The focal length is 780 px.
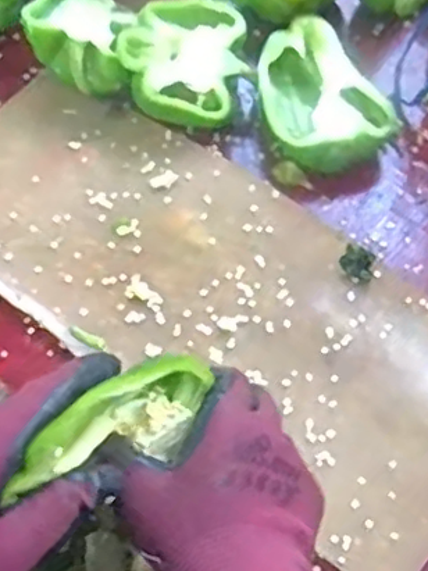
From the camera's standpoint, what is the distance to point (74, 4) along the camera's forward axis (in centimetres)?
60.3

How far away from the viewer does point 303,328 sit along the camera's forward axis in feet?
1.66

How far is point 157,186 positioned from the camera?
55.9 cm

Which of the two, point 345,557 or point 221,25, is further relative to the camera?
point 221,25

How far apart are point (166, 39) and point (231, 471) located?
33.7 cm

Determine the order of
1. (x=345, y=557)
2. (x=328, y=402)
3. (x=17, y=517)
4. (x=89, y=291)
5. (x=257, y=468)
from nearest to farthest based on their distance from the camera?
(x=17, y=517)
(x=257, y=468)
(x=345, y=557)
(x=328, y=402)
(x=89, y=291)

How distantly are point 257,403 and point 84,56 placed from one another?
31.1 cm

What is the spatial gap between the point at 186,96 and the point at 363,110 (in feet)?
0.41

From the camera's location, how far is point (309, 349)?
0.50m

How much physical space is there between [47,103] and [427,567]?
16.55 inches

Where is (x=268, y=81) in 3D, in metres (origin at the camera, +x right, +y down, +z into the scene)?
(0.039, -0.141, 0.580)

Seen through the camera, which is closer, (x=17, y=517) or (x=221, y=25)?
(x=17, y=517)

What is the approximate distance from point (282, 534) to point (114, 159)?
1.077 ft

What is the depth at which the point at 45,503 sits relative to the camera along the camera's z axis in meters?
0.31

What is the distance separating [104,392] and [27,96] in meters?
0.35

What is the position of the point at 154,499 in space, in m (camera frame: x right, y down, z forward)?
(-0.026, 0.093, 0.331)

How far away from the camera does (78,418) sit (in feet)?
1.06

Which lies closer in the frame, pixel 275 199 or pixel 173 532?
pixel 173 532

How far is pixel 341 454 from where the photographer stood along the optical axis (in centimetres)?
45.9

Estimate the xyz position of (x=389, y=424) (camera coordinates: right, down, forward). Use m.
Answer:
(0.107, 0.085, 0.469)

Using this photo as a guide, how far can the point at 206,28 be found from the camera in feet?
1.87

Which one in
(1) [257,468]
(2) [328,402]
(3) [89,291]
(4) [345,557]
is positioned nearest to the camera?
(1) [257,468]

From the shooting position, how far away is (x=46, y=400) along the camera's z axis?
1.057 feet
